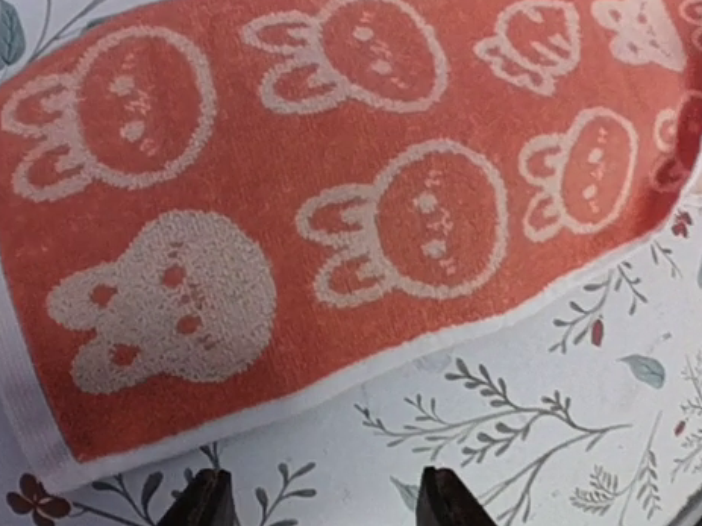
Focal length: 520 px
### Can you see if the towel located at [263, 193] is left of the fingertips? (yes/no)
yes

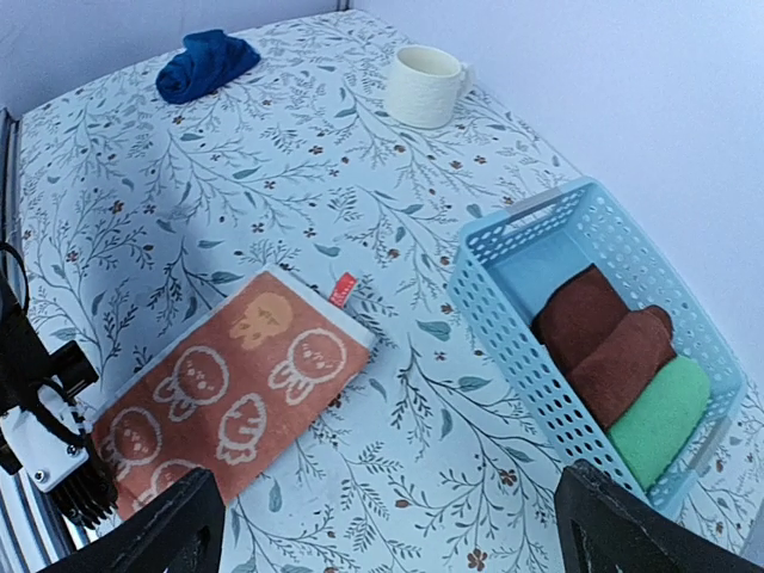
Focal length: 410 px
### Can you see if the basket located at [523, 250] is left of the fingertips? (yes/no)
no

